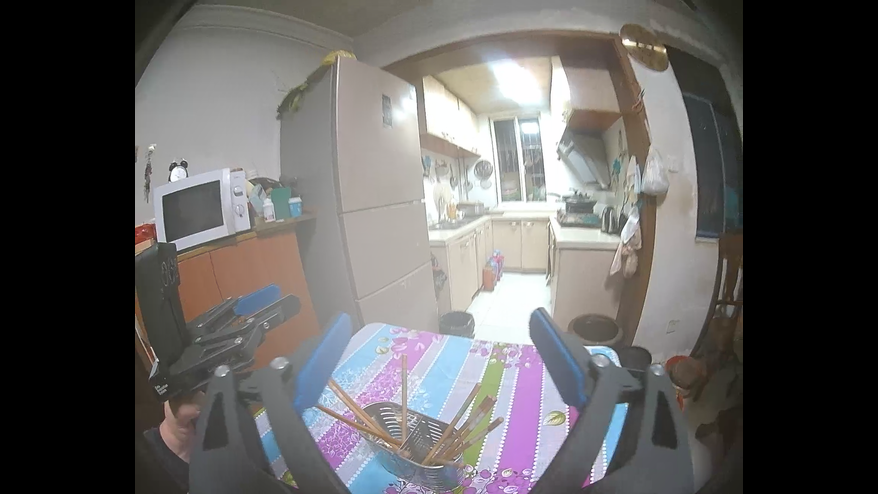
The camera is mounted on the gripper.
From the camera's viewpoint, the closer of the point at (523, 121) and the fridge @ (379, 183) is the fridge @ (379, 183).
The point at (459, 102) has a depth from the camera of 7.9 ft.
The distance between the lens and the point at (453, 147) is 8.0 ft.
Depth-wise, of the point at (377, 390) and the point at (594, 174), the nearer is the point at (377, 390).
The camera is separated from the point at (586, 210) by 5.7 ft.
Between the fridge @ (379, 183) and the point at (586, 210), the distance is 5.7 ft.
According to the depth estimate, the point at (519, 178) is 10.6 ft from the camera.
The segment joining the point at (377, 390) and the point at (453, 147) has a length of 8.2 ft.
